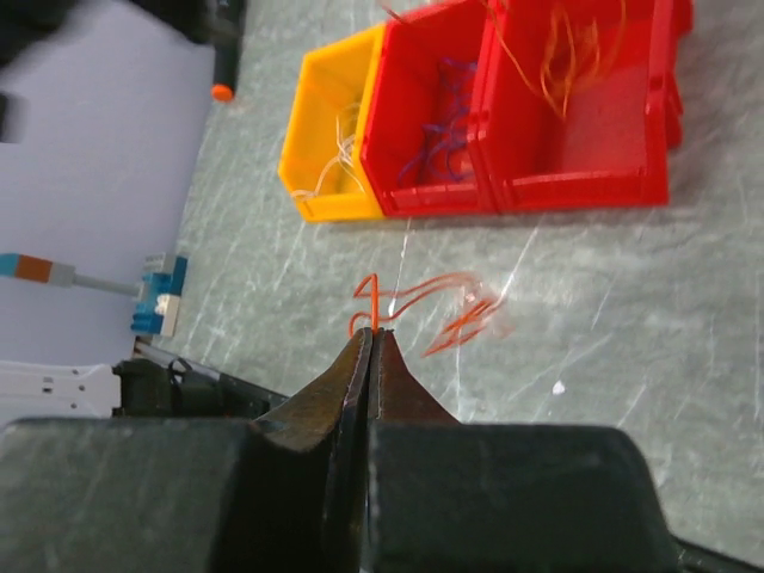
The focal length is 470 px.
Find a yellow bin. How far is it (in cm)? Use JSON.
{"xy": [322, 173], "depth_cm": 53.1}
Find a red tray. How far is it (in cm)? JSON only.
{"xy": [601, 158], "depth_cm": 36.0}
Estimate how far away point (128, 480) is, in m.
0.03
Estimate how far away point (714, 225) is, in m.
0.30
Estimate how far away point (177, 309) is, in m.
0.74
